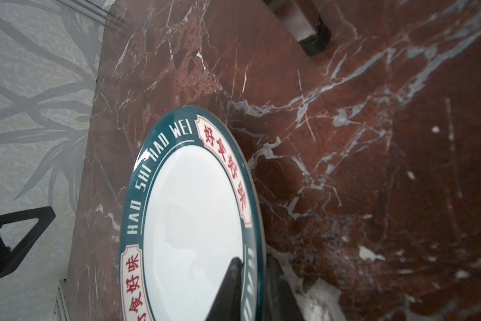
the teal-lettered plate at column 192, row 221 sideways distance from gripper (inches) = 2.0 left
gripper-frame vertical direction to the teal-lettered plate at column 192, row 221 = down
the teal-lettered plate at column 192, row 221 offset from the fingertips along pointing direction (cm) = 6.0
